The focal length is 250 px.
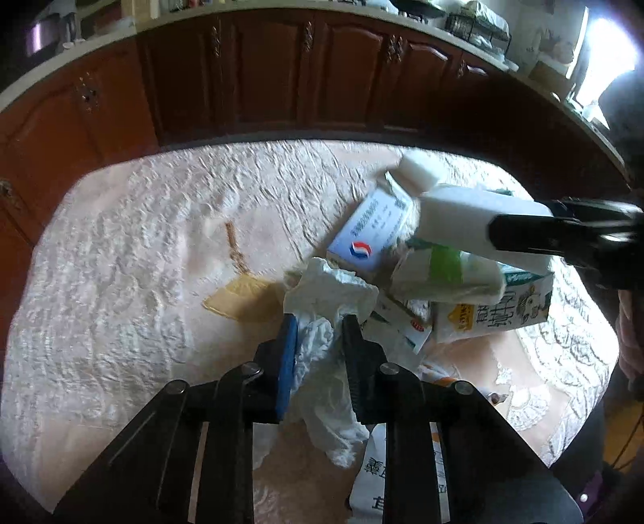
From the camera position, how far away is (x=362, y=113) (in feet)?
3.746

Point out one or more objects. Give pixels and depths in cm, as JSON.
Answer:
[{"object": "crumpled white tissue", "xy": [322, 347], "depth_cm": 11.9}]

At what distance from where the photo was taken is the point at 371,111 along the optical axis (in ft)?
3.725

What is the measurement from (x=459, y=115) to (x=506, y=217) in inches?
63.67

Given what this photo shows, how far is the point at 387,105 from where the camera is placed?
3.624 ft

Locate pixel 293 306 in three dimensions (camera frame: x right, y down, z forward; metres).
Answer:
(-0.014, 0.023, 0.132)

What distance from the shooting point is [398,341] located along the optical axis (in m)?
0.154

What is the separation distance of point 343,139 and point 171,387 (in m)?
1.434

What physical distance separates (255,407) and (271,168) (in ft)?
0.856

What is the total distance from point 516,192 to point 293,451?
50.7cm

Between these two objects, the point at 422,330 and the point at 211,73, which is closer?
the point at 422,330

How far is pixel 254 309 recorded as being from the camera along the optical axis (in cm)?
18.2

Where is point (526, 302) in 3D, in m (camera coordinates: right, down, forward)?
(0.167, 0.031, 0.146)

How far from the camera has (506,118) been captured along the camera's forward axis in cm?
100.2

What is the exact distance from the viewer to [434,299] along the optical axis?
147mm

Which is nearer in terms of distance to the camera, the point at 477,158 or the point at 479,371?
the point at 479,371

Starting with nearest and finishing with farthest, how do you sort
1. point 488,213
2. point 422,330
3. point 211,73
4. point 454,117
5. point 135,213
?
point 488,213, point 422,330, point 135,213, point 211,73, point 454,117

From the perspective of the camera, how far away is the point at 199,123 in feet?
3.231
